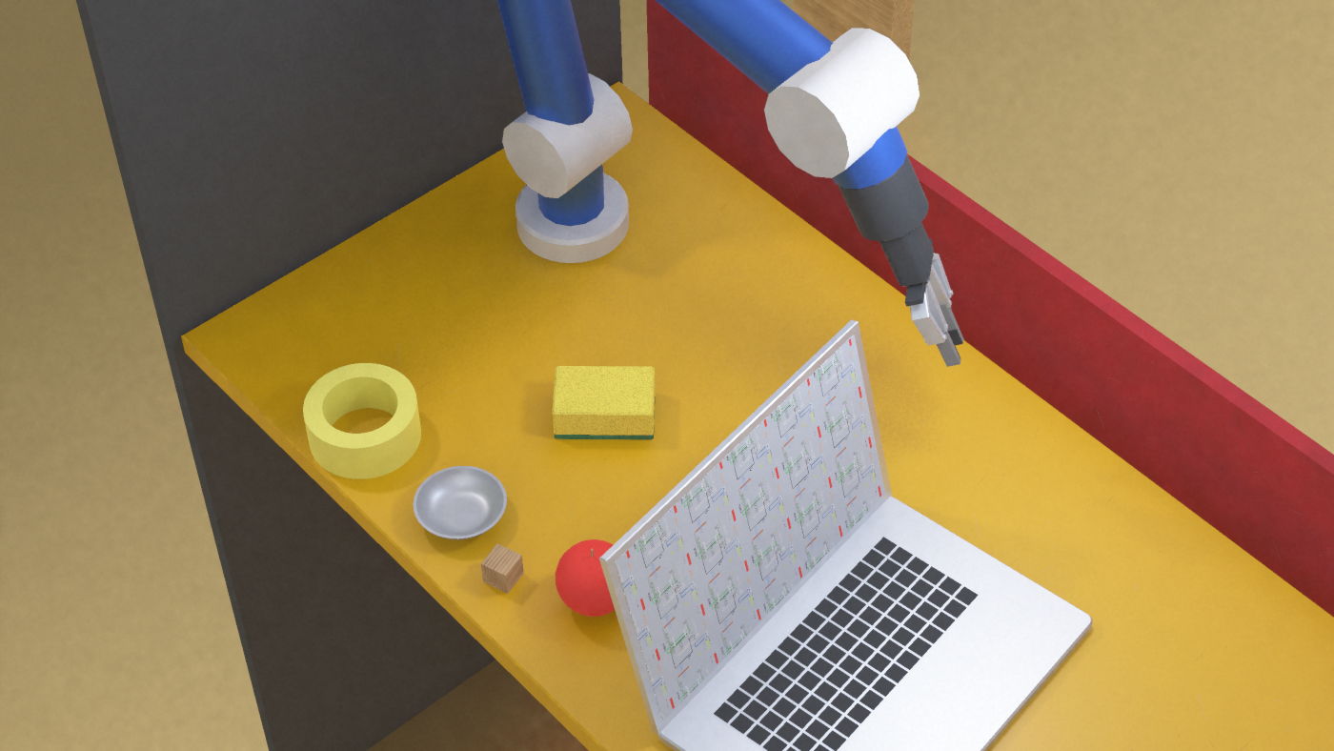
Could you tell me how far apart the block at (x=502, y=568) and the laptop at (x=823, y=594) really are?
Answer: 0.31 meters
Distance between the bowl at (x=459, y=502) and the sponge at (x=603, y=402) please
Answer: 0.18 meters
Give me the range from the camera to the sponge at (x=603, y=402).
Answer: 2.34 meters
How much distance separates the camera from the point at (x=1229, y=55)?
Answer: 4.17 meters
